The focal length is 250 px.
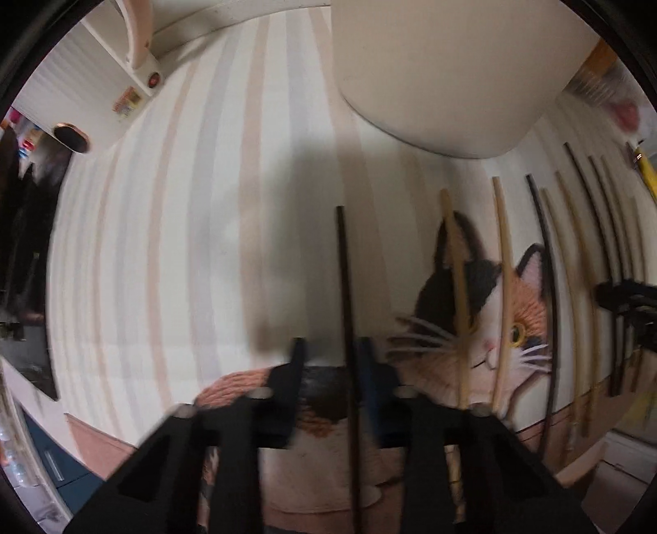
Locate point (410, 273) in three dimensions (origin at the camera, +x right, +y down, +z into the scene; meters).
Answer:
(0.037, -0.003, 0.116)

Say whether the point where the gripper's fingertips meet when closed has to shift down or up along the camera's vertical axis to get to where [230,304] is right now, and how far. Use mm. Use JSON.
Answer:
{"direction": "up", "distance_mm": 23}

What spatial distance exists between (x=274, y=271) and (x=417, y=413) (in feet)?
0.28

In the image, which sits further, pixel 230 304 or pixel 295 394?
pixel 230 304

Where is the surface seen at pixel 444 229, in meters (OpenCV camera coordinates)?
(0.057, -0.026, 0.117)

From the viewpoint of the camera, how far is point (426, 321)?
4.47 inches

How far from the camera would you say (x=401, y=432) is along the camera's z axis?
6.5 centimetres

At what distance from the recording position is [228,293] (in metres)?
0.12

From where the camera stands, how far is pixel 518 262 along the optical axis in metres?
0.11

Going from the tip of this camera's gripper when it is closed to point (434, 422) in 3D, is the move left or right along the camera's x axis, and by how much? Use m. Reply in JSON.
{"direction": "right", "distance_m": 0.030}

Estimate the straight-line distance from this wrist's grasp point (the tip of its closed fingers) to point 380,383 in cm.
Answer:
5.2

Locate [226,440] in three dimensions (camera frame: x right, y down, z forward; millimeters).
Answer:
(-28, 43, 53)

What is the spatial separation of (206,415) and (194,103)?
195 mm

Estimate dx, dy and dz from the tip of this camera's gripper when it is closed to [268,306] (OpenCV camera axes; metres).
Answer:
(-0.030, -0.023, -0.016)

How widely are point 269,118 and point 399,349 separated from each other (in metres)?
0.15

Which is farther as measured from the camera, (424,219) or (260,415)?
(424,219)

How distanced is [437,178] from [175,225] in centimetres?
14.8

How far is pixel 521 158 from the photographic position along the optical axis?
12.1 centimetres

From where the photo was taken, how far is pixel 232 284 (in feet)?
0.38

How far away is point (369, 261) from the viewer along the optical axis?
0.12 meters

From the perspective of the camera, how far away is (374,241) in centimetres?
11.7

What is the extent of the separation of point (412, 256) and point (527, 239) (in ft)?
0.26

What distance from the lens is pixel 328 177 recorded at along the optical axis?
12.1cm

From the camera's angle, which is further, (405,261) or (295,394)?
(405,261)
